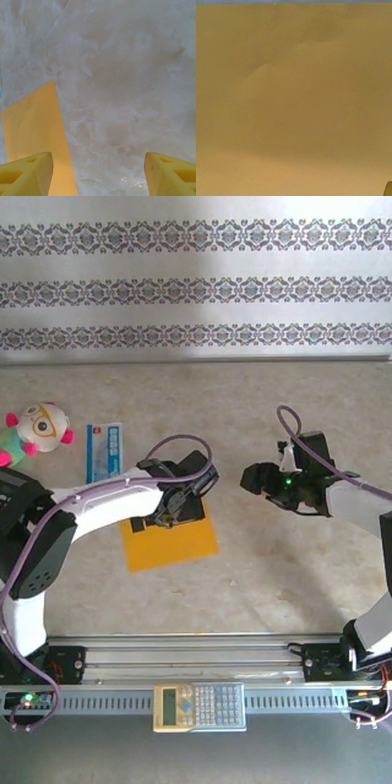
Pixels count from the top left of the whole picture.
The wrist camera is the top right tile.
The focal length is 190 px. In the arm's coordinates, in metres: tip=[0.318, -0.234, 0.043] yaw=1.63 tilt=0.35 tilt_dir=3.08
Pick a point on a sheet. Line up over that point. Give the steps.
Sheet: pixel (289, 118)
Spot straight below the gripper: (285, 167)
Offset right in the image ≈ 0.002 m
Offset up in the image ≈ 0.033 m
Image right, in the arm's axes = (cos(yaw), sin(yaw)) = (cos(1.63), sin(1.63)) = (-0.059, 0.998)
Image up, in the arm's axes = (-sin(yaw), cos(yaw)) = (-0.998, -0.059)
Move = offset right * image right + offset up * image up = 0.002 * (-0.059, 0.998) + 0.033 * (-0.998, -0.059) = (-0.033, 0.000) m
New position = tip + move = (0.318, -0.234) + (-0.033, 0.000) = (0.285, -0.234) m
Distance to move = sqrt((-0.033)^2 + 0.000^2) = 0.033 m
Lined up to begin with (within 0.02 m)? 0.033 >= 0.02, so no
